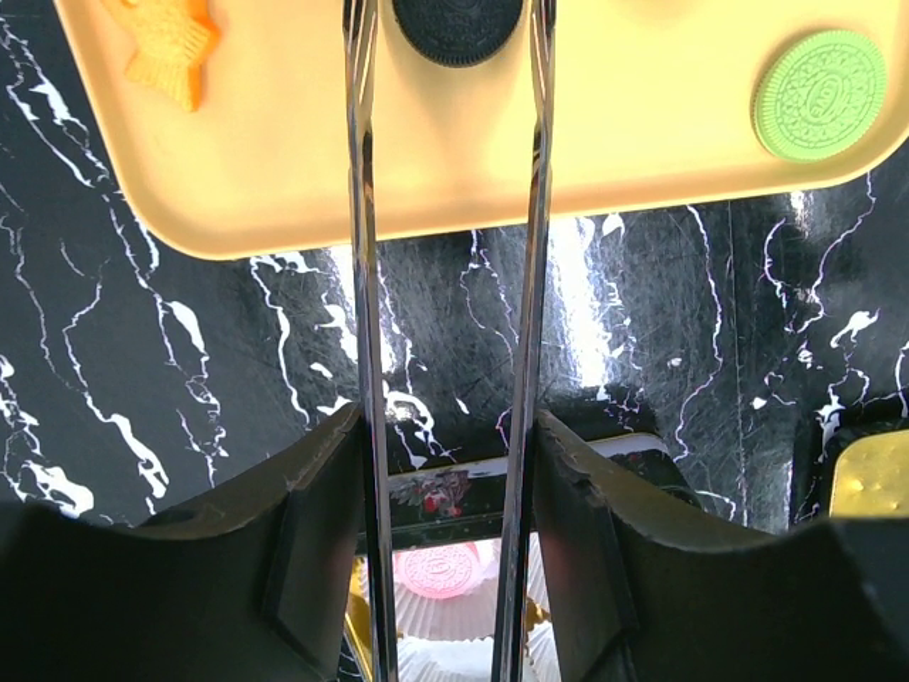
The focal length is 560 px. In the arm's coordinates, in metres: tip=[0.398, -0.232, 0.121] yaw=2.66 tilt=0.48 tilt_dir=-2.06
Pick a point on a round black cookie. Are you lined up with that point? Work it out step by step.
Round black cookie: at (458, 29)
Going straight down, the gripper lands at: (451, 299)
Gap right in the image ≈ 0.002 m
Gap up in the image ≈ 0.105 m
Image right, in the arm's axes = (cos(yaw), sin(yaw)) = (cos(2.66), sin(2.66)) = (-0.886, 0.463)
Image up, in the arm's axes = (-sin(yaw), cos(yaw)) = (-0.463, -0.886)
Move = gap right * image right + gap up * image up = 0.002 * (-0.886, 0.463) + 0.105 * (-0.463, -0.886) = (-0.050, -0.092) m
New position = tip + move = (0.398, -0.232) + (-0.050, -0.092) = (0.348, -0.324) m
Distance to move = sqrt((-0.050)^2 + (-0.092)^2) = 0.105 m
Lined up (within 0.02 m)? 0.105 >= 0.02, so no
